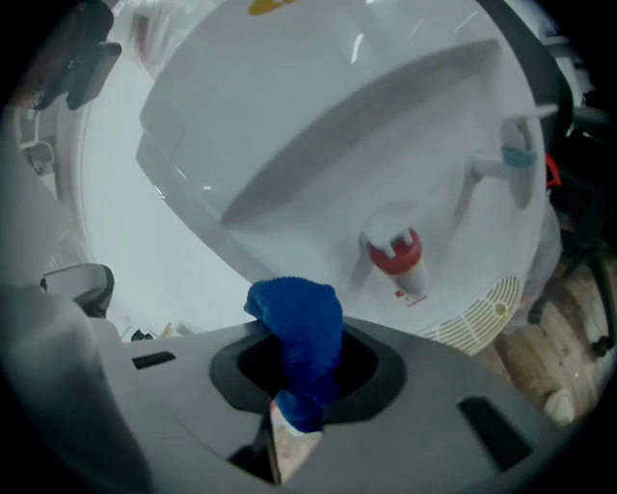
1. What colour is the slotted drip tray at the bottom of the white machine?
Cream or pale yellow.
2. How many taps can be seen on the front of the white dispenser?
There are two taps on it.
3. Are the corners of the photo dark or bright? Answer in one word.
Dark
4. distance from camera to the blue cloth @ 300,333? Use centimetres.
6.7
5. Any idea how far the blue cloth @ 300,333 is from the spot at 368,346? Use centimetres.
3.5
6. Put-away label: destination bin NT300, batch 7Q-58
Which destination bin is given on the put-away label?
Bin NT300
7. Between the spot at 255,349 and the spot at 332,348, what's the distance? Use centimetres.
3.9
